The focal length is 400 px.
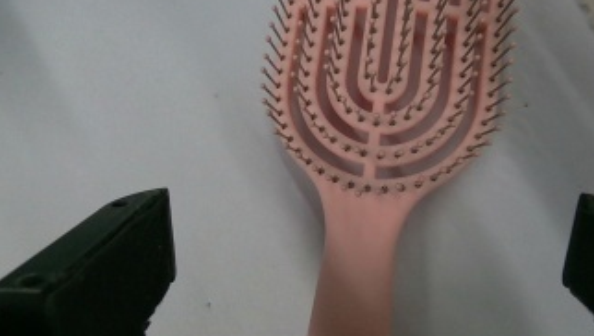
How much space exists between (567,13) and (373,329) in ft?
0.385

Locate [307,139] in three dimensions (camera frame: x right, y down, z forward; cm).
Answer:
(0.3, -0.9, 12.3)

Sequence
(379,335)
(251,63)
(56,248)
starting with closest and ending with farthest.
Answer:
(56,248)
(379,335)
(251,63)

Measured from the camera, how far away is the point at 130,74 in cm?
15.2

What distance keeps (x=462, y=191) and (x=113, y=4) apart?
0.142 m

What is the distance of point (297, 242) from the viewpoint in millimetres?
137

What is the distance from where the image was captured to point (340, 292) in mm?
111

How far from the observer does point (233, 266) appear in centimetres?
14.1

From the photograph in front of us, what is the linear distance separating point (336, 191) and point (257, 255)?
0.042 metres

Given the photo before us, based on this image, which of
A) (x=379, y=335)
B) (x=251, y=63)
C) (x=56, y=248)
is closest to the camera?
(x=56, y=248)

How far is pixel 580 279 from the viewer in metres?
0.080

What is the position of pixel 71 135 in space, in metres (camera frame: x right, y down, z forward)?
(-0.083, -0.012, 0.155)

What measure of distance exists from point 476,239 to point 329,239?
0.167ft

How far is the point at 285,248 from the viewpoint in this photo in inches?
5.44

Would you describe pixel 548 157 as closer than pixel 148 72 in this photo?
Yes

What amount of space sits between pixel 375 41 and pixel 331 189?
4.8 cm

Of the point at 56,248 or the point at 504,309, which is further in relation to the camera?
the point at 504,309

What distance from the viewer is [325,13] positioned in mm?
128

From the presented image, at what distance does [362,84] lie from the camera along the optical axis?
0.122 meters

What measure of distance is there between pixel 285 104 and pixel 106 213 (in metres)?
0.066

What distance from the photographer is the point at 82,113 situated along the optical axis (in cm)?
15.5

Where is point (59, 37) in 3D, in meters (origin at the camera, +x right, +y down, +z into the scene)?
(-0.089, -0.049, 0.158)

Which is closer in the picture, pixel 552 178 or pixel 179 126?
pixel 552 178
